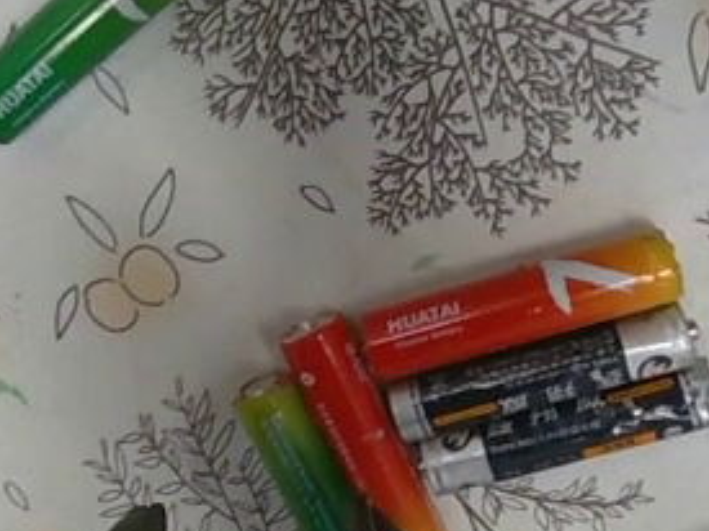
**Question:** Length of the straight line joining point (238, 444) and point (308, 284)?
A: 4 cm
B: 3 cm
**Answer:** B

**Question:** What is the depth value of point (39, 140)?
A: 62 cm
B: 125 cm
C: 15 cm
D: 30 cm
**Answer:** C

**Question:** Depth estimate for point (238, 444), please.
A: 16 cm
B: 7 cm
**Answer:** A

